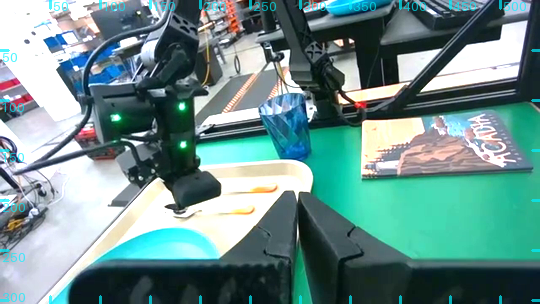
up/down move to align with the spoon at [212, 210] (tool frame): Down: 199 mm
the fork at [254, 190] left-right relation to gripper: Left
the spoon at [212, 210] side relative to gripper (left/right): Left
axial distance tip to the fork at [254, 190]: 339 mm
